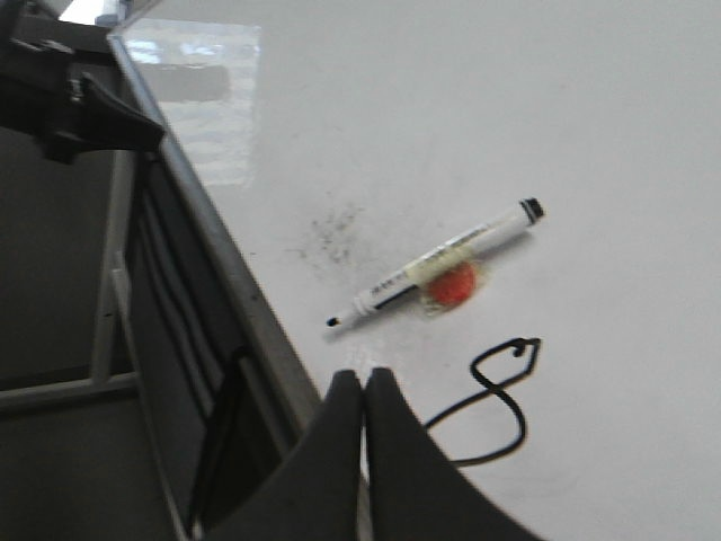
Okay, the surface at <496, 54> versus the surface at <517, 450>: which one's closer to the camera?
surface at <517, 450>

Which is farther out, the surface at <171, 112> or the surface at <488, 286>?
surface at <171, 112>

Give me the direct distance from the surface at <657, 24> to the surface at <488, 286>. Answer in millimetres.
201

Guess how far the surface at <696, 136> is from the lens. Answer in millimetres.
298

